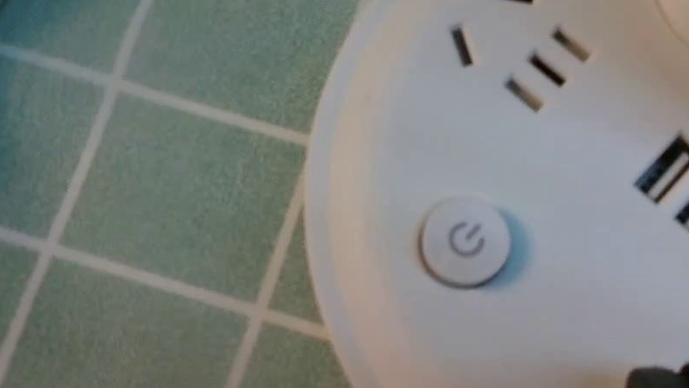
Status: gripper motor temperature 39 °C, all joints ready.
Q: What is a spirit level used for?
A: A spirit level is used to check whether a surface is perfectly horizontal or vertical.
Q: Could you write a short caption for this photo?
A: A rounded white power strip resting on a green checked surface.
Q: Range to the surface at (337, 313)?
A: 13.5 cm
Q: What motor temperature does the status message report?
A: The gripper motor temperature is 39 °C.
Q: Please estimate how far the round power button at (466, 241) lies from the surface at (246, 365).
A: 5.6 cm
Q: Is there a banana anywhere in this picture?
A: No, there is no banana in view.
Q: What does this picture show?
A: It shows a close-up of a rounded white device with a power button, outlet slots and USB-style ports, sitting on a green surface with pale grid lines.
